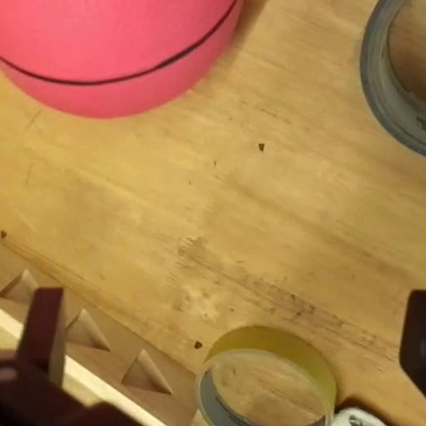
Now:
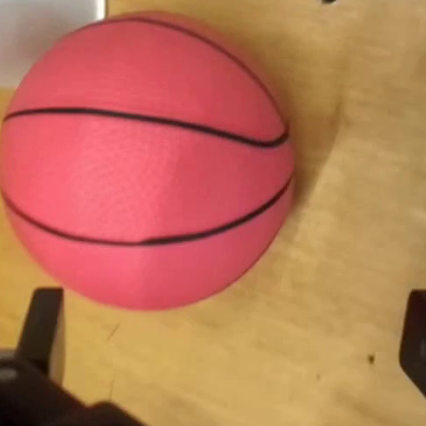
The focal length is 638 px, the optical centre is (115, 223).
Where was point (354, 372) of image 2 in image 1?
[246, 159]
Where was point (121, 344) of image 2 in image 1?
[41, 130]
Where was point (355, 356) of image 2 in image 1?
[248, 145]
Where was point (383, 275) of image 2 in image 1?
[283, 68]
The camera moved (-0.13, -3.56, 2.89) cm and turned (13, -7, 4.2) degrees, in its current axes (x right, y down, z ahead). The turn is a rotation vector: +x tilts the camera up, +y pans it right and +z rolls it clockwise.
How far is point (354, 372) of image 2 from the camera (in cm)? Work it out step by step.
In image 1: (246, 159)
Lens distortion: small
Corrected for the turn = (246, 159) rotated by (-13, 7, -4.2) degrees = (330, 292)
Parallax in y = 292 - 372 = -80 px
Pixels from centre = 292 - 223 = 69 px
Depth = (focal length · move down - pixels from centre · move ahead) / parallax = (638 · (-3.56) - 69 · 2.89) / (-80) = (-2271.28 - 199.41) / (-80) = -2470.69 / (-80) = 30.9 cm
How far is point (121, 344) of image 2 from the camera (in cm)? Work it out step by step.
In image 1: (41, 130)
Lens distortion: small
Corrected for the turn = (41, 130) rotated by (-13, 7, -4.2) degrees = (119, 278)
Parallax in y = 278 - 344 = -66 px
Pixels from centre = 278 - 223 = 55 px
Depth = (focal length · move down - pixels from centre · move ahead) / parallax = (638 · (-3.56) - 55 · 2.89) / (-66) = (-2271.28 - 158.95) / (-66) = -2430.23 / (-66) = 36.8 cm
